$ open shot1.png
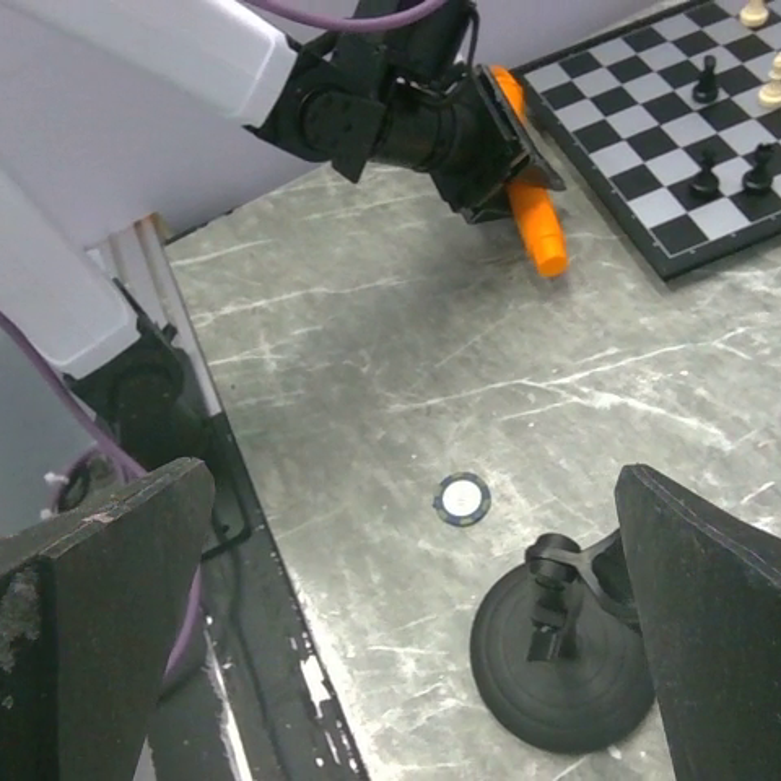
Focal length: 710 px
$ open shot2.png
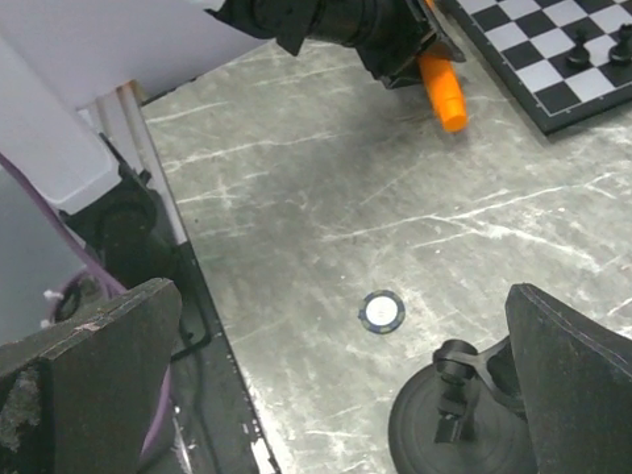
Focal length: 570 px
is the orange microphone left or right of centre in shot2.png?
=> Right.
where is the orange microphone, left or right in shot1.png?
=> Right.
